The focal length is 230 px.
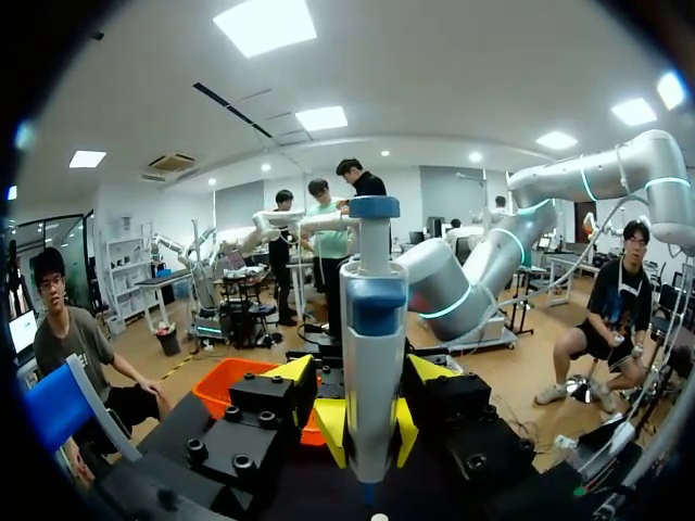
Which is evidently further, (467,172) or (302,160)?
(467,172)

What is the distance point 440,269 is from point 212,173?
481.6 cm

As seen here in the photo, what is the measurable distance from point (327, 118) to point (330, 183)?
242.1 centimetres

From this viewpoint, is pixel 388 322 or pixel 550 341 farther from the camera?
pixel 550 341

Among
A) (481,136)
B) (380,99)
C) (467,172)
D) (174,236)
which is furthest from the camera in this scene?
(467,172)

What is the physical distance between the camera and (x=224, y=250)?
1.589 metres

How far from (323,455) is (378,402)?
13.64 inches

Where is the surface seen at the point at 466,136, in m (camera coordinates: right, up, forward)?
(1.808, 2.250, 3.047)

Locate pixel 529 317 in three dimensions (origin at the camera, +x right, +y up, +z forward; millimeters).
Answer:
(2223, -600, 2341)

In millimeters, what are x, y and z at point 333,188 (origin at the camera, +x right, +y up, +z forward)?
(-530, 1850, 4895)

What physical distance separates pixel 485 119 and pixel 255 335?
161.14 inches

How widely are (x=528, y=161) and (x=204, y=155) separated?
6.172 metres

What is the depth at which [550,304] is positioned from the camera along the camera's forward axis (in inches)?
102.71

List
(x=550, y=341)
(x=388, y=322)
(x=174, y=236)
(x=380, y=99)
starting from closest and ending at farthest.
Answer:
1. (x=388, y=322)
2. (x=550, y=341)
3. (x=380, y=99)
4. (x=174, y=236)

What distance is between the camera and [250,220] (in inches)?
205.53

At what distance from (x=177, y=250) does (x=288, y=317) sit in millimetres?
1605

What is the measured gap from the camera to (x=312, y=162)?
4192 millimetres

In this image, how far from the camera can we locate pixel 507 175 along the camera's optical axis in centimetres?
466.6

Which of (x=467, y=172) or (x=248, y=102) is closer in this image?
(x=248, y=102)

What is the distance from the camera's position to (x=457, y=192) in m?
4.951

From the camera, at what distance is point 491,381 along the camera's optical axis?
54.68 inches

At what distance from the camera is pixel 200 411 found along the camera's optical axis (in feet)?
1.196

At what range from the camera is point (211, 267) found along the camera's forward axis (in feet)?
8.271
